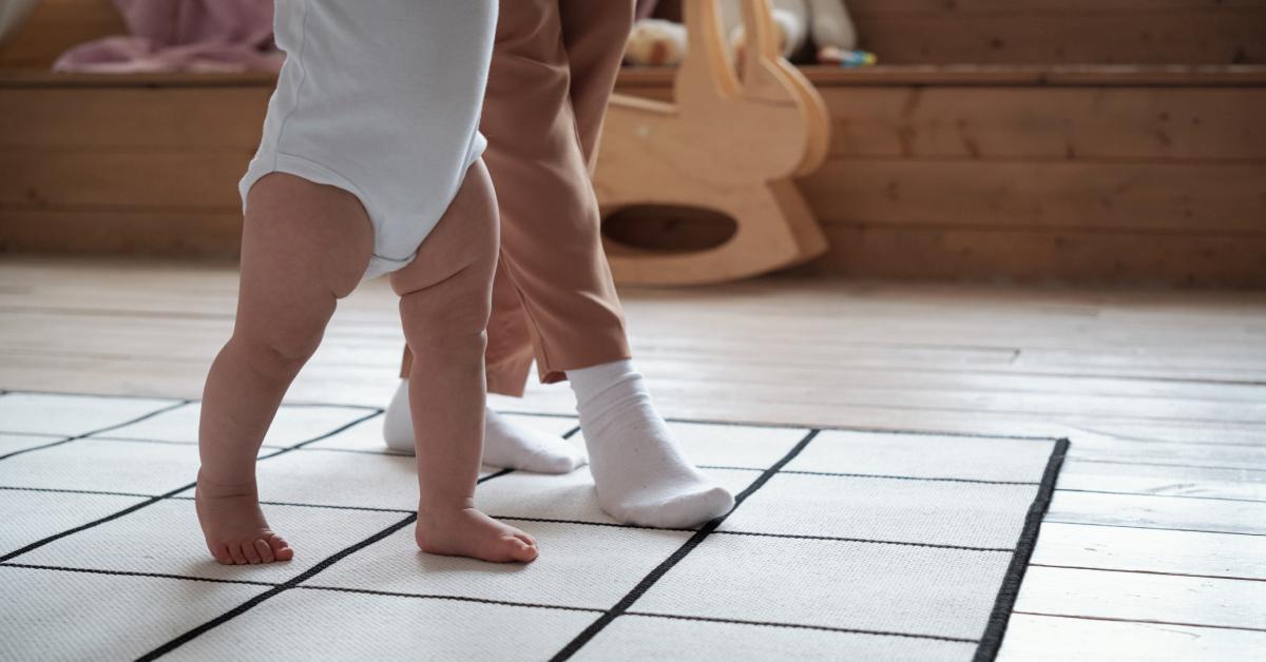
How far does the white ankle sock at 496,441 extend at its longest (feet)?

In real life, the white ankle sock at 496,441 is about 0.7 feet long.

